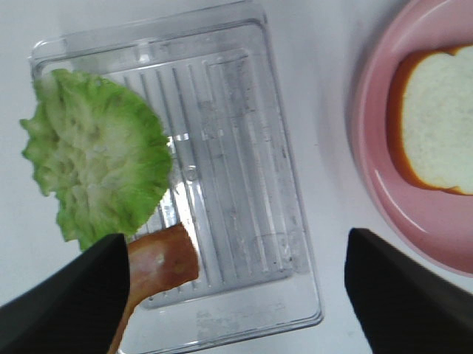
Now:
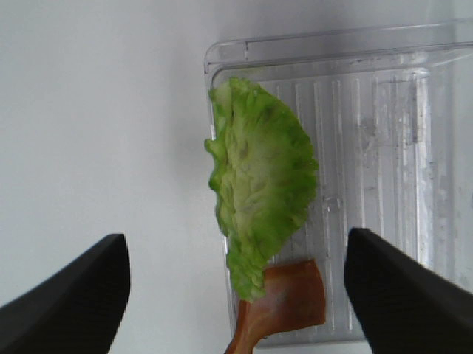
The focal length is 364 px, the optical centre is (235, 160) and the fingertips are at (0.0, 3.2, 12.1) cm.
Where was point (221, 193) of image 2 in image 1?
[46, 164]
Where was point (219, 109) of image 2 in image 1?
[40, 95]
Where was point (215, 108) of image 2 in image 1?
[37, 94]
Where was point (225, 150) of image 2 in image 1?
[52, 129]
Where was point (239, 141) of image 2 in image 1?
[87, 125]
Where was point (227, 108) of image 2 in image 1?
[52, 95]
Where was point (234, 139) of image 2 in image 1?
[75, 122]
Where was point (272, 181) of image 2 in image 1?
[131, 158]
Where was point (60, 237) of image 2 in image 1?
out of view
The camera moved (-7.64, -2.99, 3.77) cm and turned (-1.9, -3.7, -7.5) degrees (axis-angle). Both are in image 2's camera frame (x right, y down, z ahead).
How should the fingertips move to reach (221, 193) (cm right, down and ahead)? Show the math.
In image 1: (46, 164)
Lens distortion: small
Without the rotation = (46, 164) rotated by (1.9, 3.7, 7.5) degrees = (76, 130)
Shift in x = 76 − 221 = -145 px
Pixels from centre = 76 − 235 = -159 px
Depth = (focal length × move right − pixels from centre × move ahead) ÷ shift = (364 × (-7.64) − (-159) × 3.77) ÷ (-145) = (-2780.96 − (-599.43)) ÷ (-145) = -2181.53 ÷ (-145) = 15.0 cm
Right of the camera = (x − centre x) × depth ÷ focal length = (221 − 235) × 15.0 ÷ 364 = -0.6 cm
Down from the camera = (y − centre y) × depth ÷ focal length = (193 − 160) × 15.0 ÷ 364 = 1.4 cm
From the fingertips = (right, down, depth) − fingertips = (-0.6, 1.4, 15.0) − (0.0, 3.2, 12.1) = (-0.6, -1.8, 2.9) cm
Between the fingers? no
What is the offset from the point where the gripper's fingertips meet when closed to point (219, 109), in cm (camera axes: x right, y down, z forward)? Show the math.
In image 1: (40, 95)
Lens distortion: small
Without the rotation = (40, 95) rotated by (1.9, 3.7, 7.5) degrees = (78, 62)
Shift in x = 78 − 219 = -141 px
Pixels from centre = 78 − 235 = -157 px
Depth = (focal length × move right − pixels from centre × move ahead) ÷ shift = (364 × (-7.64) − (-157) × 3.77) ÷ (-141) = (-2780.96 − (-591.89)) ÷ (-141) = -2189.07 ÷ (-141) = 15.5 cm
Right of the camera = (x − centre x) × depth ÷ focal length = (219 − 235) × 15.5 ÷ 364 = -0.7 cm
Down from the camera = (y − centre y) × depth ÷ focal length = (109 − 160) × 15.5 ÷ 364 = -2.2 cm
From the fingertips = (right, down, depth) − fingertips = (-0.7, -2.2, 15.5) − (0.0, 3.2, 12.1) = (-0.7, -5.4, 3.4) cm
Between the fingers? no
